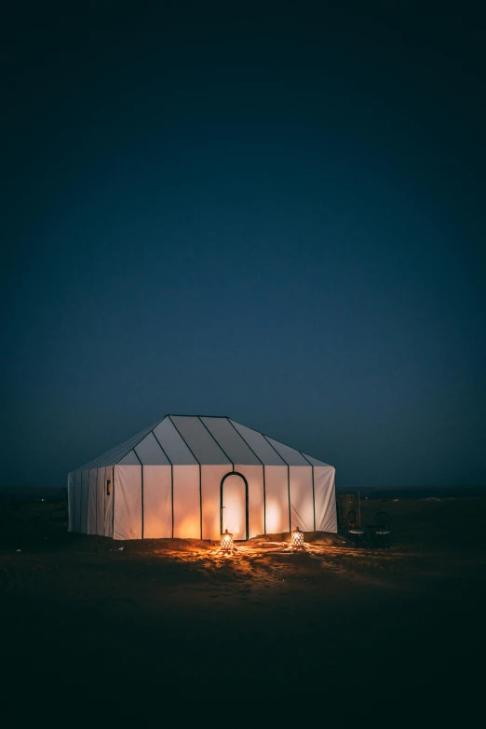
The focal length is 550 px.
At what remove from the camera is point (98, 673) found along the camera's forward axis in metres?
5.45

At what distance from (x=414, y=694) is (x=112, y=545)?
1228 cm

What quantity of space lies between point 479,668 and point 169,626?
373 cm

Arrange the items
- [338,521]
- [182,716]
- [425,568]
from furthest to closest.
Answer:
[338,521], [425,568], [182,716]

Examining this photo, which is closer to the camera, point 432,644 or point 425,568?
point 432,644

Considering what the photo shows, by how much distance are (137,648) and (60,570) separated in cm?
610

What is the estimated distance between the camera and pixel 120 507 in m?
16.7

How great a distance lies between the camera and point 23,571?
1153cm

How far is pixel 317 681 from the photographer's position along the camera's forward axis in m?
5.28

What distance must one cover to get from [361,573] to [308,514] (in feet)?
25.2

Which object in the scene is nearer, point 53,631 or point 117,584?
point 53,631

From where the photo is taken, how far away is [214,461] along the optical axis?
59.1 feet

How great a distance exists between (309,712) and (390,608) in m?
4.06

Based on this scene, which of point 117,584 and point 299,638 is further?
point 117,584

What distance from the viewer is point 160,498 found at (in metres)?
17.0

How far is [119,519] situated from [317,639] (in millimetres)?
11073

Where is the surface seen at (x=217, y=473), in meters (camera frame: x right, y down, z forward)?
(-0.82, 3.48, 17.73)

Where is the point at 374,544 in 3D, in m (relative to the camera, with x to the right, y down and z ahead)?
(3.78, 5.15, 15.91)

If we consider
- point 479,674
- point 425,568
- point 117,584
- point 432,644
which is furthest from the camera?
point 425,568

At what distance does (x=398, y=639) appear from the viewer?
6625 millimetres

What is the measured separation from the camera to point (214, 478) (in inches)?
695

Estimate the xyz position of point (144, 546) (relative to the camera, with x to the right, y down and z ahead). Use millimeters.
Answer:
(-2731, 5074, 15430)

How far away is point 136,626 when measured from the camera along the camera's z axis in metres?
7.25
